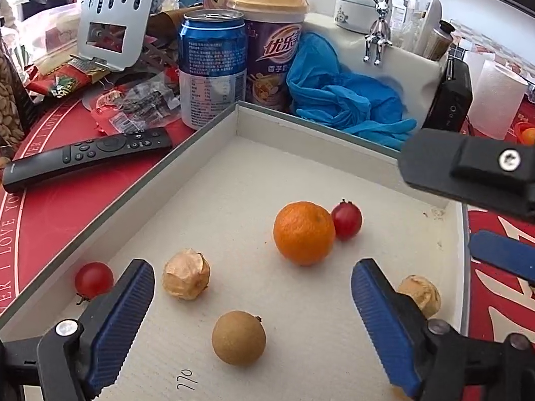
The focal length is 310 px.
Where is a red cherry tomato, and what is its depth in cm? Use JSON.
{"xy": [346, 220], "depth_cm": 19.1}
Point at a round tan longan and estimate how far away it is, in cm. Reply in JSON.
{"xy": [238, 339], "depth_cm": 12.6}
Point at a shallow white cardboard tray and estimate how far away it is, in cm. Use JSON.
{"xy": [208, 151], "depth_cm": 25.1}
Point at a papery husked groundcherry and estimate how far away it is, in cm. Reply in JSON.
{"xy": [185, 274], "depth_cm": 14.9}
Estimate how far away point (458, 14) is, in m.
1.278
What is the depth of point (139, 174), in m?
0.244
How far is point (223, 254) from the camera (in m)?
0.187
